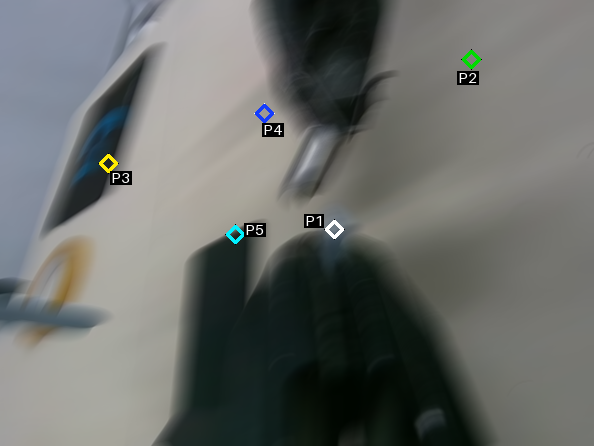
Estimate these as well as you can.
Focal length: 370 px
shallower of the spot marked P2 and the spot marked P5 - the spot marked P2
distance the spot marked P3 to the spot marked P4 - 30.4 centimetres
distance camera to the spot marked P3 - 46.1 centimetres
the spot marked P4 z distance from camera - 24.8 centimetres
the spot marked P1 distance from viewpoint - 7.5 centimetres
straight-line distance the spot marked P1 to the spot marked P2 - 11.3 centimetres
